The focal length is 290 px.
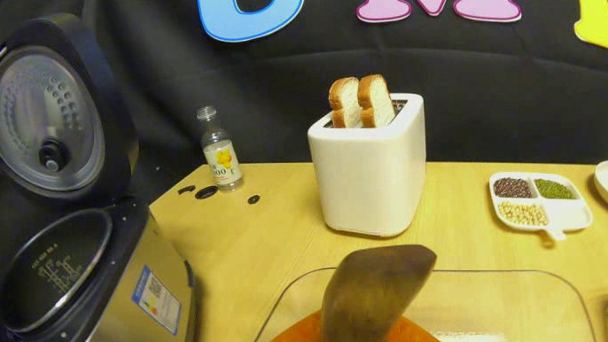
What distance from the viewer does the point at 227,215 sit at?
49.3 centimetres

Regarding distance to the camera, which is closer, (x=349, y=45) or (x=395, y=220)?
(x=395, y=220)

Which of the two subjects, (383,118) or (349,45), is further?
(349,45)

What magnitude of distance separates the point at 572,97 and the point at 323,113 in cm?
63.7

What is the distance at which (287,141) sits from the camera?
0.711 m

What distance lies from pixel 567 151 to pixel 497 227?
0.475m

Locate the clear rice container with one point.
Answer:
[561,321]

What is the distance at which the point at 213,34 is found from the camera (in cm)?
61.4

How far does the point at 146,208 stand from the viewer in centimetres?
24.7

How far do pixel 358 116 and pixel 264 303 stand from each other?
27.5 centimetres

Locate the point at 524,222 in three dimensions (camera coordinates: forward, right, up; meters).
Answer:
(0.283, 0.286, -0.075)

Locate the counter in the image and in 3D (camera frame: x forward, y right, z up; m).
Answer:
(277, 232), at (0.415, -0.041, -0.104)

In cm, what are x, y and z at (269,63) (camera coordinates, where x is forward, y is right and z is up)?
(62.6, -8.8, 28.8)

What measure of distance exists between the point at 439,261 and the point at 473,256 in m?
0.044

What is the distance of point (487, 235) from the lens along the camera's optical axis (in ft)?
0.992

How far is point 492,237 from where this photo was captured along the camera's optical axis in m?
0.296

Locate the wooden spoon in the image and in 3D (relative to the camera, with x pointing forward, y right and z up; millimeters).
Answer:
(369, 306), at (93, 23, -58)

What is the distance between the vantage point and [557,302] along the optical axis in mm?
168

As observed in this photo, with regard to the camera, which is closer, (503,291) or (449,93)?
(503,291)

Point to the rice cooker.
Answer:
(100,311)

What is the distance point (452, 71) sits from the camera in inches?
20.45
